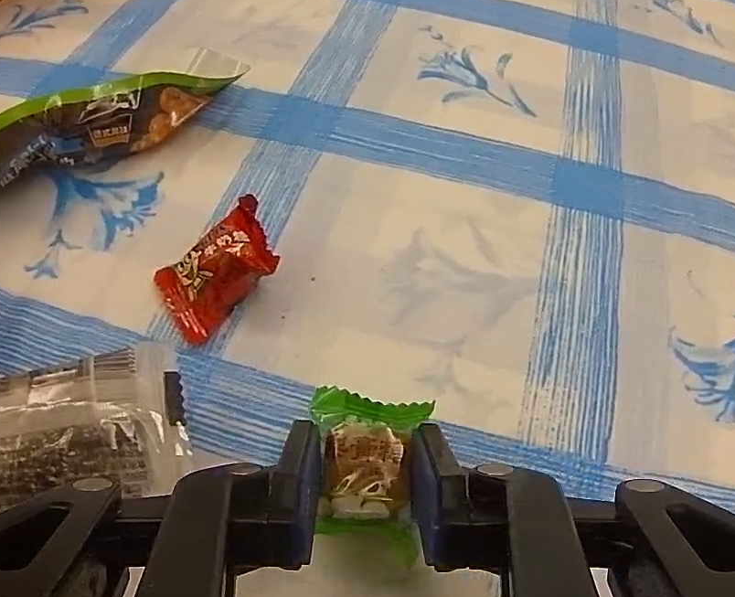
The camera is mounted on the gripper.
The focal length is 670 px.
camera-to-surface at (710, 226) distance (centimetres): 23.3
d(the surface at (219, 106), the surface at (620, 287)) (centimetres): 16.7
the surface at (598, 517) or the surface at (347, 182) in front: surface at (598, 517)
the surface at (219, 106) vs the surface at (620, 287) depth delta (centimetres): 4.8
camera depth of the surface at (548, 79) (centimetres): 28.3
